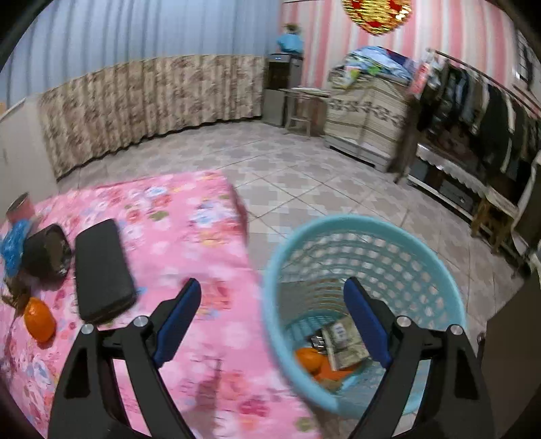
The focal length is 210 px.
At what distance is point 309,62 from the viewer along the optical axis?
6.879ft

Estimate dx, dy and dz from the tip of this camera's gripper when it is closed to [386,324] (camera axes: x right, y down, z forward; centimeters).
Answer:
(4.5, 0.4, -6.3)

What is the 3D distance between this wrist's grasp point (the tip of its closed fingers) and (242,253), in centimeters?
12.1

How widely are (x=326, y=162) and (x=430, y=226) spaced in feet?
3.36

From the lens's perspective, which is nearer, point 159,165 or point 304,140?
point 159,165

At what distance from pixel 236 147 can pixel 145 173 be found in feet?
2.78

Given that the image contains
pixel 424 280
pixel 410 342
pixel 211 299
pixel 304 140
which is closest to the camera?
pixel 410 342

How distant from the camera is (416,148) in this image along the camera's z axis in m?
1.55

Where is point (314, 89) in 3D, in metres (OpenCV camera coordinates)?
(0.502, -1.532, 2.031)

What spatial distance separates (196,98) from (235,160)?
1256mm

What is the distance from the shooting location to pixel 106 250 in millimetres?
200

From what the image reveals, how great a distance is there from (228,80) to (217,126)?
0.64 m

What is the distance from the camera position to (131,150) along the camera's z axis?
68.65 inches

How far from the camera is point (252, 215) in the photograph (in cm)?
106.9

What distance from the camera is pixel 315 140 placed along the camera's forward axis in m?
2.24

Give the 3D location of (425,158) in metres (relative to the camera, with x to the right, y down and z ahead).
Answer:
(1.365, -0.563, 1.411)

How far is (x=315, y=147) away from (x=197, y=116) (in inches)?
58.27

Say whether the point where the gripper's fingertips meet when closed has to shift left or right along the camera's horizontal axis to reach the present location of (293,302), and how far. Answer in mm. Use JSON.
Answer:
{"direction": "right", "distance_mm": 33}

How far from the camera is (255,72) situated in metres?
2.28

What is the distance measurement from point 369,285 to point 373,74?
1.86 m

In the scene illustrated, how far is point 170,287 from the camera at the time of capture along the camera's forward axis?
193 mm

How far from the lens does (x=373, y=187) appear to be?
1.47 m

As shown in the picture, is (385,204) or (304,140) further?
(304,140)

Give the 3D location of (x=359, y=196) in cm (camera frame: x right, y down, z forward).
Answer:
(60.6, -17.2, 133.7)

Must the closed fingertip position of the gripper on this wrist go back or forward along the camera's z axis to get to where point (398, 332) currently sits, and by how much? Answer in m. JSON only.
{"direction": "back", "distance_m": 0.069}

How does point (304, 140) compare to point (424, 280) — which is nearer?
point (424, 280)

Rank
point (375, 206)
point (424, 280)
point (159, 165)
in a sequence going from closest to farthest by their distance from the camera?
point (424, 280) → point (375, 206) → point (159, 165)
